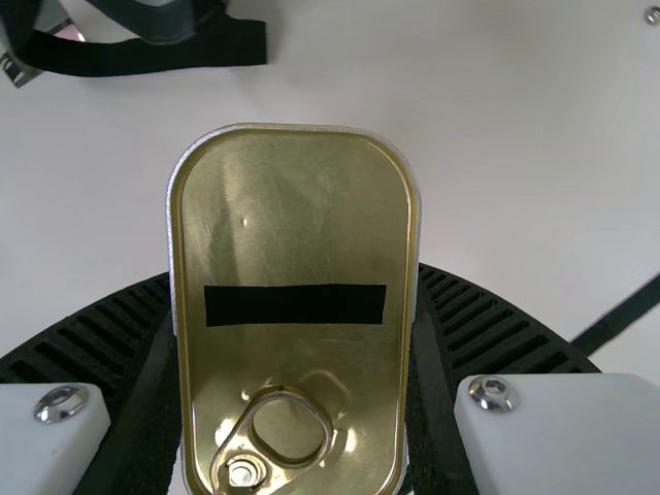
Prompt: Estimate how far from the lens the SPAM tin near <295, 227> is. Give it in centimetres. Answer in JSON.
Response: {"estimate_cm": 9}

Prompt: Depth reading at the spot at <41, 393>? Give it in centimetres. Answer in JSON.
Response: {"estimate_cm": 6}

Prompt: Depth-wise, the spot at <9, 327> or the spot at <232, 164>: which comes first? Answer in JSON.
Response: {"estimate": "spot at <232, 164>"}

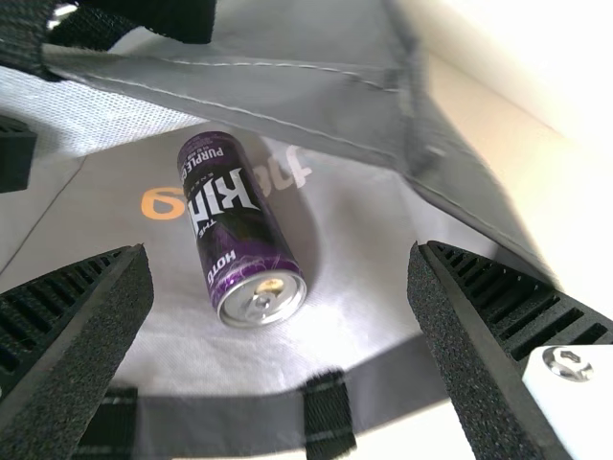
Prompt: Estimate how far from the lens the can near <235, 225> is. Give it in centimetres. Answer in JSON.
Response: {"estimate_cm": 24}

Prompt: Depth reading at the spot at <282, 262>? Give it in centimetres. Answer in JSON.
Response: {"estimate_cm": 23}

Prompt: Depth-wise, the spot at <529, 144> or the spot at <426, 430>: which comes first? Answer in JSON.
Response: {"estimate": "spot at <426, 430>"}

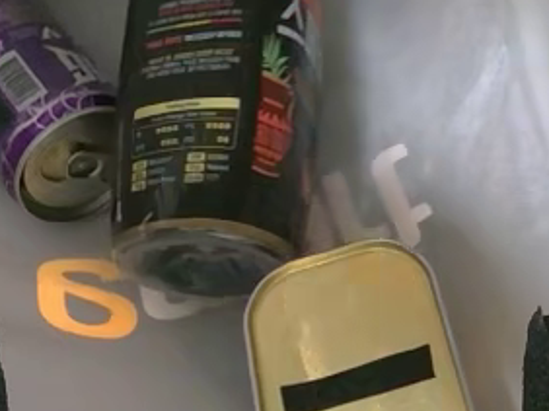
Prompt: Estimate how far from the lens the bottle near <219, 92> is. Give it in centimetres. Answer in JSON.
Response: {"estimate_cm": 25}

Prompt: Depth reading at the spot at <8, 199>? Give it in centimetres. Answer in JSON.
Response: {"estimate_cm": 32}

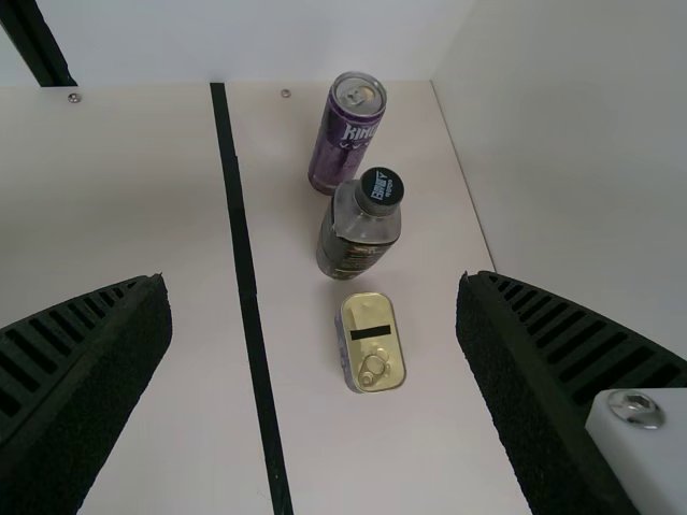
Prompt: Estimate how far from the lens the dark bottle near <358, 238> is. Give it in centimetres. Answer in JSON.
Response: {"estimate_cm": 38}

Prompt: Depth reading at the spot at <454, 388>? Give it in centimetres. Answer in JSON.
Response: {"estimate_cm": 48}

